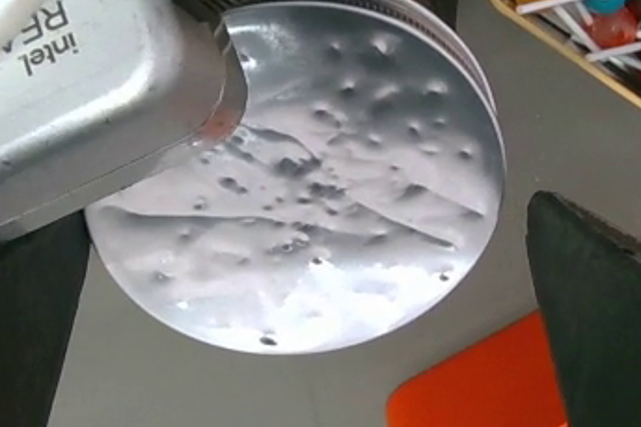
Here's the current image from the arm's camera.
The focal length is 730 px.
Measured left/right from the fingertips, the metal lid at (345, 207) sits 0.3 inches right.
